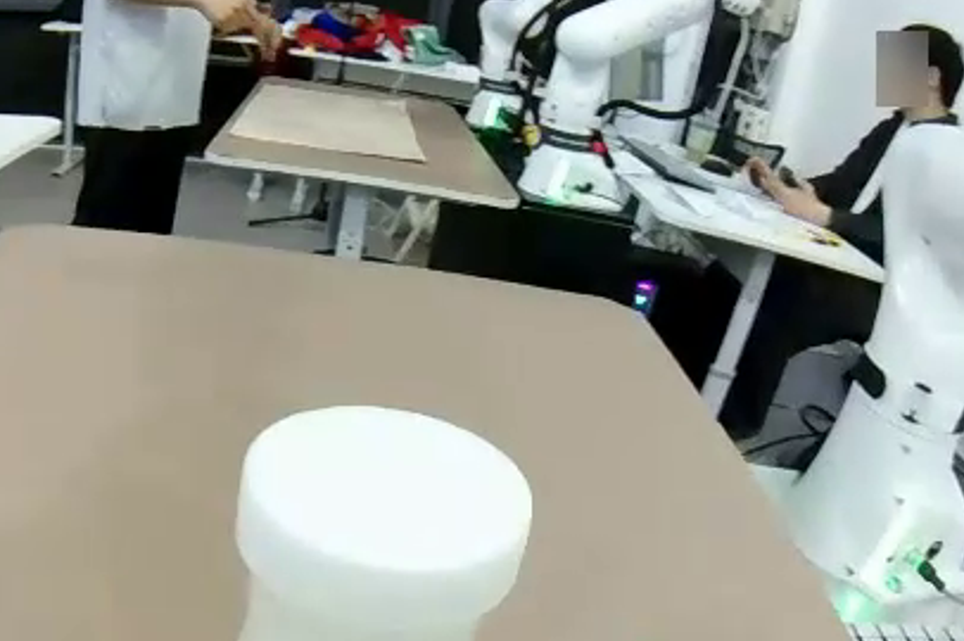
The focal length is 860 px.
<question>Set the gripper width for the small white round cap at (x=383, y=518): how wide is it?
[A] 38.7 centimetres
[B] 19.2 centimetres
[C] 4.7 centimetres
[D] 9.5 centimetres</question>
<answer>[C] 4.7 centimetres</answer>
<question>Report the depth value at the small white round cap at (x=383, y=518).
[A] 8.0 centimetres
[B] 4.8 centimetres
[C] 13.5 centimetres</question>
<answer>[C] 13.5 centimetres</answer>
